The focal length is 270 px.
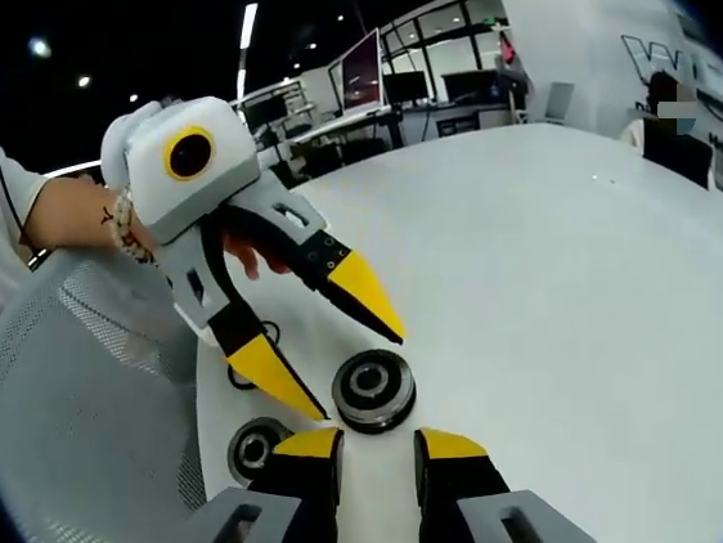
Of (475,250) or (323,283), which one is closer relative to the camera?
(323,283)

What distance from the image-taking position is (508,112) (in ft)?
5.87

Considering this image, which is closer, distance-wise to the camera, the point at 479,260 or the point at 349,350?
the point at 349,350

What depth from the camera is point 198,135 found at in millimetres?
97

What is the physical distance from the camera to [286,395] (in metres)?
0.11

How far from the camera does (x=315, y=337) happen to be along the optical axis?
0.19m

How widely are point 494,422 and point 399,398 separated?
0.05 meters

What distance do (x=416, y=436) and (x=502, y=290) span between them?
0.13m

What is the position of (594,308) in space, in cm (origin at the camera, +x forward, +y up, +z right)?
(13.4, -2.1, 15.9)

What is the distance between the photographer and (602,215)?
0.702 ft

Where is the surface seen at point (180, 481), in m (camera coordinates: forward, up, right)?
(0.110, -0.136, -0.127)

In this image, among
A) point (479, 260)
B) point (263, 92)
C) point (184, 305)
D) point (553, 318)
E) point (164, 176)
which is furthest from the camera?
point (263, 92)

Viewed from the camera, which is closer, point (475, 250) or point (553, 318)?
point (553, 318)

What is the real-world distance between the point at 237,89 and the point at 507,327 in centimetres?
557.5

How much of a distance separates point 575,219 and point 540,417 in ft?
0.75

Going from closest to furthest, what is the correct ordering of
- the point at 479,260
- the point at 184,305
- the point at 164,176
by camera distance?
1. the point at 164,176
2. the point at 184,305
3. the point at 479,260

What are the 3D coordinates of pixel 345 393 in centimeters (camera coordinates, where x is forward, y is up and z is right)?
(12.6, -6.0, -0.9)

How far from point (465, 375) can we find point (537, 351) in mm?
46

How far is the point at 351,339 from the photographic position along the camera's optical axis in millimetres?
178

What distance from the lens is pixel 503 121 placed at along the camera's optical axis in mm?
1832

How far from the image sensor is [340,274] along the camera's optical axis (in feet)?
0.45

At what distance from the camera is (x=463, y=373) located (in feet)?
0.44

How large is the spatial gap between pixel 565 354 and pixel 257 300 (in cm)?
25.5
